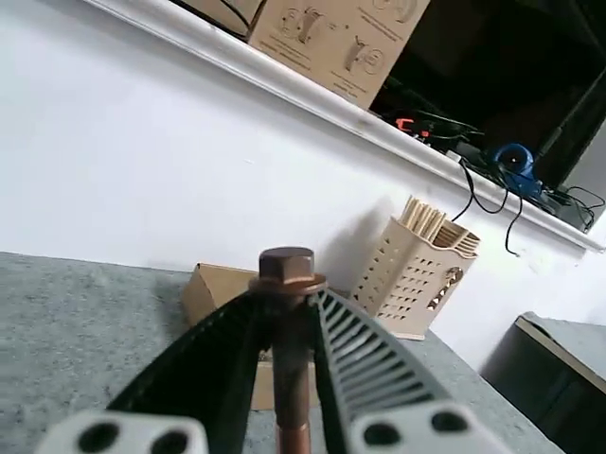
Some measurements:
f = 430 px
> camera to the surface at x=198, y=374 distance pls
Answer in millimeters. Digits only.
91
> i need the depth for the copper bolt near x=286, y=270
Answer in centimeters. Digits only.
11.0
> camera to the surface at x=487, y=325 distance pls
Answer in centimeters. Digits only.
100.3
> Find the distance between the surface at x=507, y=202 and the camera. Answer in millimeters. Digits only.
756
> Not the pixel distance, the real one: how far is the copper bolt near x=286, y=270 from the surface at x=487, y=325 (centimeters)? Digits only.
101.6
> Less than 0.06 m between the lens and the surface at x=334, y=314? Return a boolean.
false
